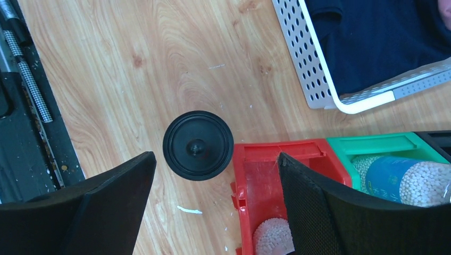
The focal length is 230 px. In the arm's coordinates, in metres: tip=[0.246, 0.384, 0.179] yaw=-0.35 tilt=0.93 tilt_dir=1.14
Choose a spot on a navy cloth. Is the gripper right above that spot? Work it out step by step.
Navy cloth: at (384, 37)
Where the gripper would land: (211, 152)
Gap right in the image ≈ 0.210 m
Gap up in the image ≈ 0.134 m
Image right, in the arm's axes = (cos(yaw), sin(yaw)) = (cos(-0.35), sin(-0.35)) = (0.939, -0.343)
Image up, in the arm's axes = (-sin(yaw), cos(yaw)) = (0.343, 0.939)
Move = gap right × image right + gap up × image up = 0.210 × (0.939, -0.343) + 0.134 × (0.343, 0.939) = (0.243, 0.054) m
Goal = tip + move = (0.246, 0.384) + (0.243, 0.054) = (0.489, 0.438) m
Distance to move = √(0.243² + 0.054²) = 0.249 m
Lined up (within 0.02 m)? 0.249 ≥ 0.02, so no
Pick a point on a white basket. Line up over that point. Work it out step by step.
White basket: at (429, 75)
Where the gripper would land: (211, 152)
Gap right in the image ≈ 0.247 m
Gap up in the image ≈ 0.083 m
Image right, in the arm's axes = (cos(yaw), sin(yaw)) = (cos(-0.35), sin(-0.35)) = (0.939, -0.343)
Image up, in the arm's axes = (-sin(yaw), cos(yaw)) = (0.343, 0.939)
Move = gap right × image right + gap up × image up = 0.247 × (0.939, -0.343) + 0.083 × (0.343, 0.939) = (0.260, -0.007) m
Goal = tip + move = (0.246, 0.384) + (0.260, -0.007) = (0.506, 0.377) m
Distance to move = √(0.260² + (-0.007)²) = 0.260 m
Lined up before the move (within 0.02 m)? 0.260 ≥ 0.02, so no
